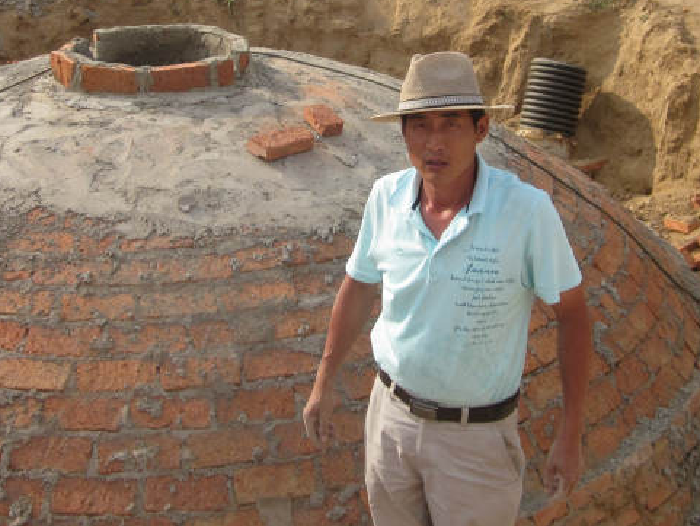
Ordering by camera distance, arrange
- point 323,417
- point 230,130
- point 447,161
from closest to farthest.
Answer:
point 447,161
point 323,417
point 230,130

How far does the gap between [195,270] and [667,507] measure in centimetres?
200

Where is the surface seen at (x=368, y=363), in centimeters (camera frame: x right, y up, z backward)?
(6, -33, -352)

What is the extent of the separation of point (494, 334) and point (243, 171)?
4.62 ft

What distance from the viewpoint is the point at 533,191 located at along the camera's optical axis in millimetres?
2582

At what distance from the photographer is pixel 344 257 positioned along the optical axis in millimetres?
3588

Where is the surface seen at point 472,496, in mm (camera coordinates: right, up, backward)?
(310, -584, -2669)

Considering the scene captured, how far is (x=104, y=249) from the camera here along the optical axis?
135 inches

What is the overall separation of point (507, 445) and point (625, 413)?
1.43 m

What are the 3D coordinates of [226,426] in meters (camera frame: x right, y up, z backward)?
(-0.39, -0.51, -3.29)

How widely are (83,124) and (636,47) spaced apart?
16.4 feet

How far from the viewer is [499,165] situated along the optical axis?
4.15 metres

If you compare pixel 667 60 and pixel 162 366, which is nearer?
pixel 162 366

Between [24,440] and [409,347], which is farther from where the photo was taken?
[24,440]

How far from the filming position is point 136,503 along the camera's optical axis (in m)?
3.21

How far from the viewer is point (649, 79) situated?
7424 mm

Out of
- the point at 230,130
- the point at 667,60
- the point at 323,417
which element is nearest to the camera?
the point at 323,417

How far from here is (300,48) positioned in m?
8.13

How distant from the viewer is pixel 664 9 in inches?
296

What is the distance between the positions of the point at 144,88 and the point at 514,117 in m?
4.48

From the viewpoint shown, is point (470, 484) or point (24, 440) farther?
point (24, 440)

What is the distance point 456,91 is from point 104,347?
1499 mm

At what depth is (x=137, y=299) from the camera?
3.37 meters
